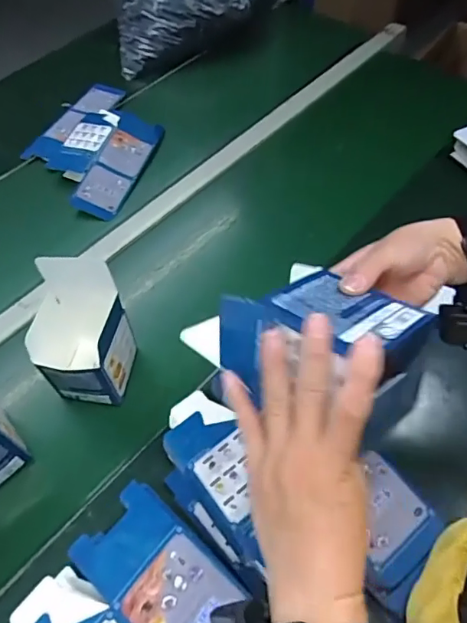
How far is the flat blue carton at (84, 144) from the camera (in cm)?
89.6
